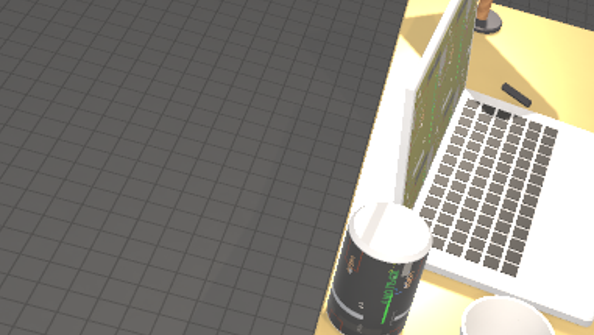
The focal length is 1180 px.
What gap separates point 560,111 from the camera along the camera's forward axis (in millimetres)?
1382

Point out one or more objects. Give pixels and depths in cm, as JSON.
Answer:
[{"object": "laptop", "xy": [504, 179], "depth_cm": 124.3}, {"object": "can", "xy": [378, 271], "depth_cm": 99.2}]

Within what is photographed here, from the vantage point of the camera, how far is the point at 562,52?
1.484m

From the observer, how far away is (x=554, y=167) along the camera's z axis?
127.6 cm

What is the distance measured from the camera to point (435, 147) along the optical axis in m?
1.233

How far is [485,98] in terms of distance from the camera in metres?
1.353

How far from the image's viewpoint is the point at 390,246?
39.01 inches
